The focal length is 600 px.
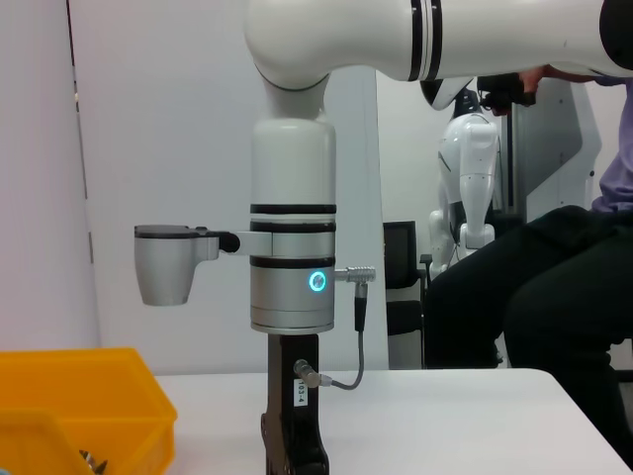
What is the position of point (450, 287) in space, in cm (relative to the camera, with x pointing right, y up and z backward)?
(28.7, -9.7, -123.1)

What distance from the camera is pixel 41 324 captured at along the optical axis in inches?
27.96

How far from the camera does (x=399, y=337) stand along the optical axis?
2.658 meters

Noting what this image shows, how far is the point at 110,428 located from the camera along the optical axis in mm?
513

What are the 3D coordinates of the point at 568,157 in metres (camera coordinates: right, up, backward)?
(0.770, 0.245, -1.811)

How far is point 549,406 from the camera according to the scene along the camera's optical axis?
2.095ft

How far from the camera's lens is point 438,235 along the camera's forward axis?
7.460 feet

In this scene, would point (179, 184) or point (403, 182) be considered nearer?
point (179, 184)

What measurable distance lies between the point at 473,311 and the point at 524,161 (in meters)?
0.918

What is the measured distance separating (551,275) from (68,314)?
0.779 m

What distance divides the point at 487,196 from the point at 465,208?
0.071 meters

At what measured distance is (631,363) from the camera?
8.296 feet

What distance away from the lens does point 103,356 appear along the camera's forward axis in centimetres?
51.3

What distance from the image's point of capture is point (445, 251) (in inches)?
88.57

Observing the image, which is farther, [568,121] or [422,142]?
[422,142]

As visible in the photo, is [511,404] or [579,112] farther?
[579,112]

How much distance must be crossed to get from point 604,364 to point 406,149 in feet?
5.482
